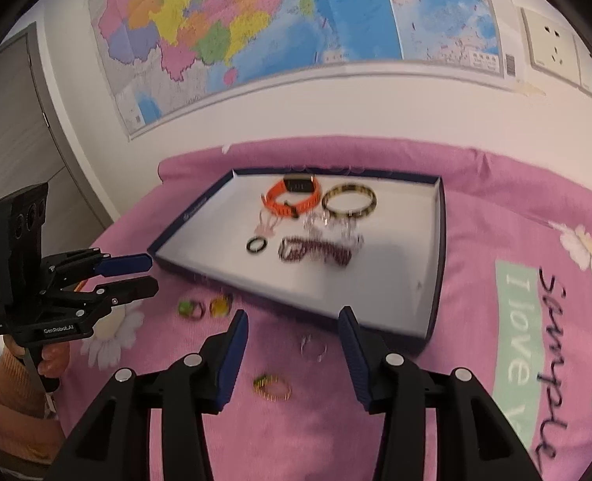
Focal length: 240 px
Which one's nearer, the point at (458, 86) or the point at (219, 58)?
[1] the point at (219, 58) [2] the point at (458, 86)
[2]
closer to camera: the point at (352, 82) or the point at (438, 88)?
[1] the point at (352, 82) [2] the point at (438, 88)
[2]
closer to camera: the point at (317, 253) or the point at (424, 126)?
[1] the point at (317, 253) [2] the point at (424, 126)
[1]
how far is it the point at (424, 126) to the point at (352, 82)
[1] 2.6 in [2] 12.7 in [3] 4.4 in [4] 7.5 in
[3]
